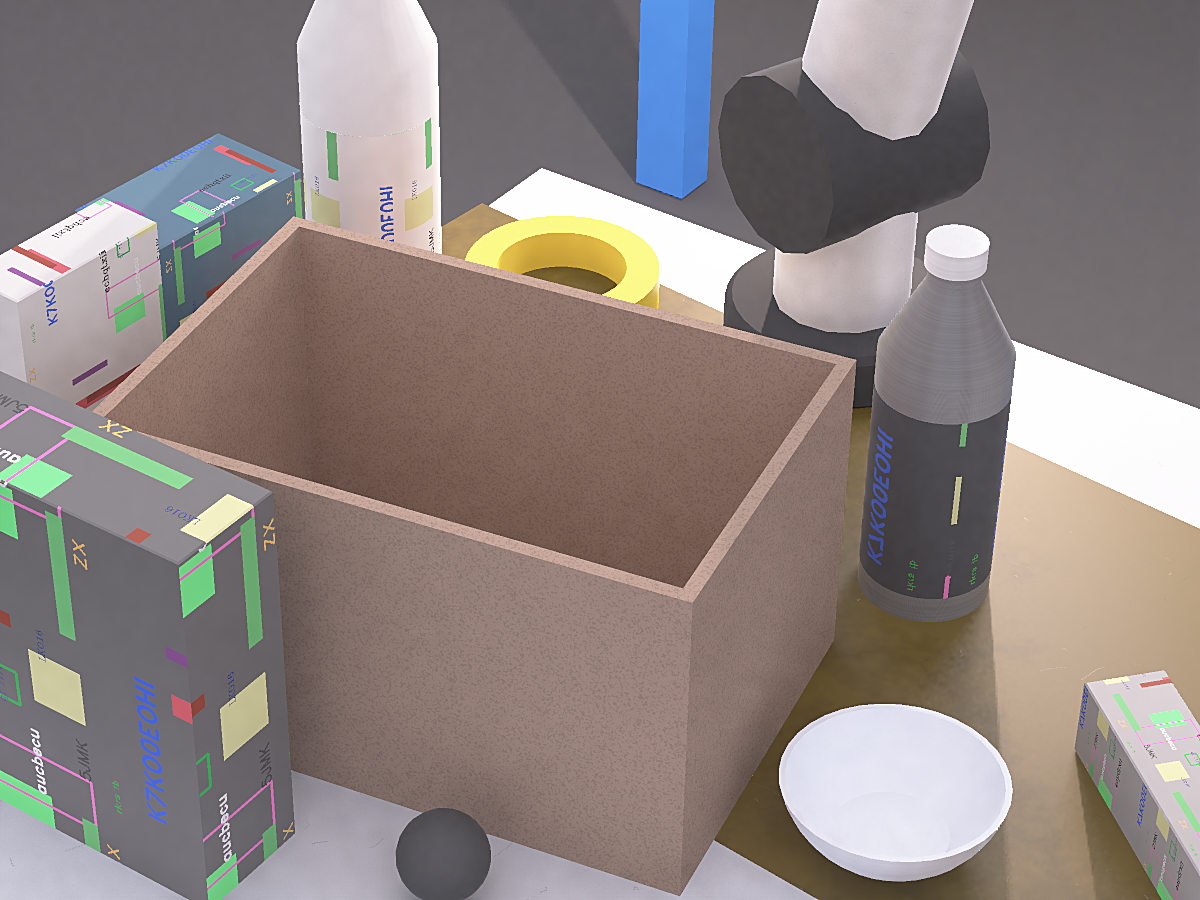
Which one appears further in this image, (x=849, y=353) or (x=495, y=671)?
(x=849, y=353)

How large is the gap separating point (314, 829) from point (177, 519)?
0.672 ft

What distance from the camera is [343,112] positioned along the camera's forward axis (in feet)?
5.110

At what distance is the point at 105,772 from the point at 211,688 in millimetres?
88

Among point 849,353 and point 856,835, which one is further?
point 849,353

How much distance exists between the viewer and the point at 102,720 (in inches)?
50.18

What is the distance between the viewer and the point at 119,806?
1.301 meters

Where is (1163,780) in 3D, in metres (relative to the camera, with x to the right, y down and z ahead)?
(0.255, 0.150, 1.317)

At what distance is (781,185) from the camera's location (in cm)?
157.1

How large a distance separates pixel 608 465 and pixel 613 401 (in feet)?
0.130

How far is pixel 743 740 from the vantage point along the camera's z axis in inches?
53.04

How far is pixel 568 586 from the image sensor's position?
4.061 feet

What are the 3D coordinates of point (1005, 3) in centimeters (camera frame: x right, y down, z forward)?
(50.4, -55.5, 361.8)

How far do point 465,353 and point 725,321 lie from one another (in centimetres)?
25.0

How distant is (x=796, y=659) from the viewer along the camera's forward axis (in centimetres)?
140.1

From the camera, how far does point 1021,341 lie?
3003 mm

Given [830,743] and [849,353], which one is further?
[849,353]
